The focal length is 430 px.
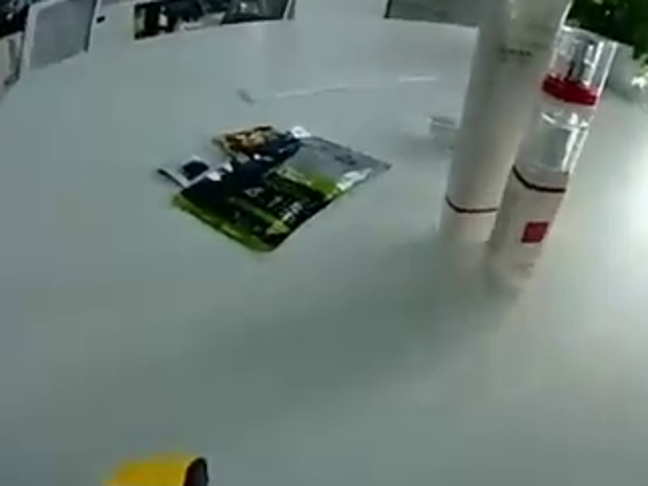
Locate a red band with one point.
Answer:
(558, 91)

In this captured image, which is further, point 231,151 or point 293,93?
point 293,93

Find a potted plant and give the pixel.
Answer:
(634, 15)

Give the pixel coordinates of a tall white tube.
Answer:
(494, 111)

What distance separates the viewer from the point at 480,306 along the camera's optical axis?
0.809 feet

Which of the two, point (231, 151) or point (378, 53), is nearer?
point (231, 151)

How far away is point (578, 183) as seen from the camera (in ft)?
1.26

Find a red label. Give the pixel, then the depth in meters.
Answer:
[532, 229], 0.222 meters

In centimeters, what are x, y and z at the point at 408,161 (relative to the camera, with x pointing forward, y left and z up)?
(39.3, -7.8, 7.8)

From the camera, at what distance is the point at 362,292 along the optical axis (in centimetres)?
25.7

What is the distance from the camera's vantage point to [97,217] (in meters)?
0.32

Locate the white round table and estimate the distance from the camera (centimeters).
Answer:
(203, 372), 21.1 centimeters

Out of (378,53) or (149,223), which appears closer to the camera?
(149,223)

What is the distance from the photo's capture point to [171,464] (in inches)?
3.96

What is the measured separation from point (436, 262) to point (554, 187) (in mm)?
99

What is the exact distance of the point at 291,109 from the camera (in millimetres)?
487

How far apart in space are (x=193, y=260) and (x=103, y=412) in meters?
0.12

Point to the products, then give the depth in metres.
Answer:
(540, 183), 0.204 metres

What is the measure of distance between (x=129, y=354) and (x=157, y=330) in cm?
2.3

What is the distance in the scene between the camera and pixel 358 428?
186mm

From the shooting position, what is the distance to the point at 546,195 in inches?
8.16

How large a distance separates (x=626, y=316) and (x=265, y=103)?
45.0cm

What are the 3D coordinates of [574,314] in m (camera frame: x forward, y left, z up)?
(0.239, -0.162, -0.046)
